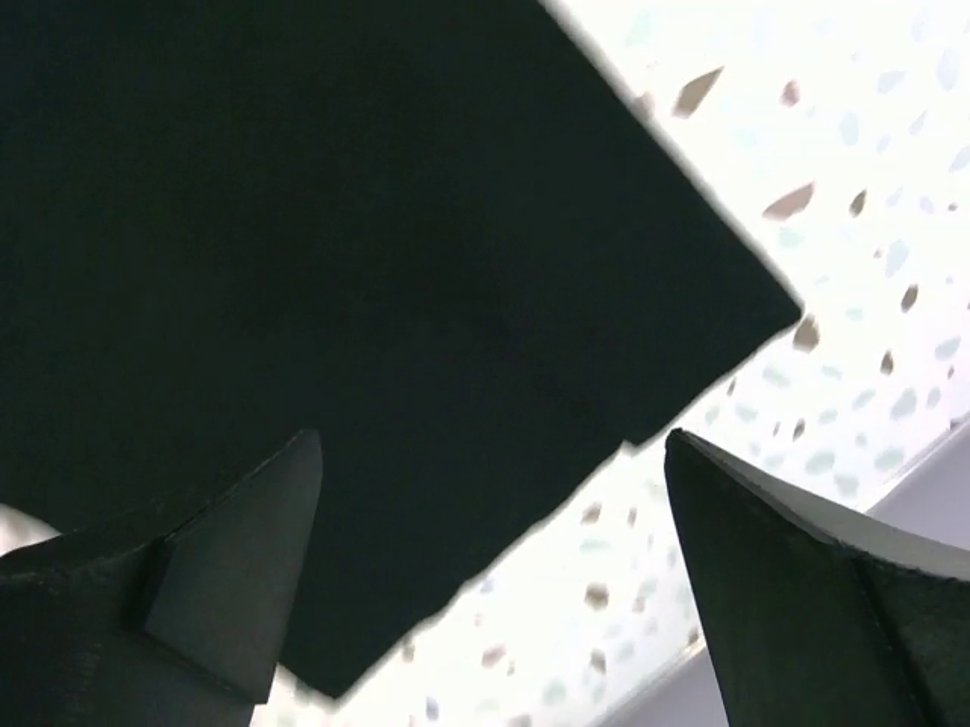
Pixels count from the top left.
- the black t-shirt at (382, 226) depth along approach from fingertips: 14.9cm
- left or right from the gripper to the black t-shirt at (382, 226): left
